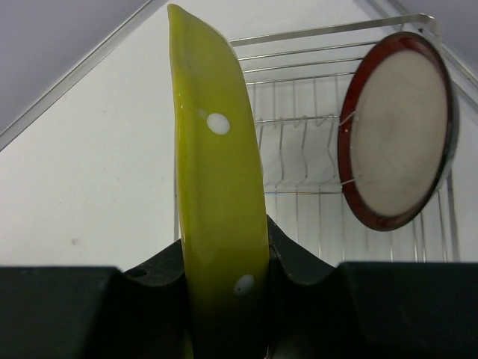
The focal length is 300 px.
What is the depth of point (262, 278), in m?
0.08
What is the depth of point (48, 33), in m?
0.50
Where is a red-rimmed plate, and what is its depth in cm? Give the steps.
Position in the image: (400, 121)
Edges: (385, 230), (411, 33)
Size in the image = √((411 - 385)² + (230 - 33)²) = 199 px
Physical size ≈ 18.8 cm
Depth = focal length · physical size / size in the image = 300 · 18.8 / 199 = 28.3 cm
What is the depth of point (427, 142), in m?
0.25
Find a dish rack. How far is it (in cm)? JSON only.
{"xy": [297, 71], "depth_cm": 45.4}
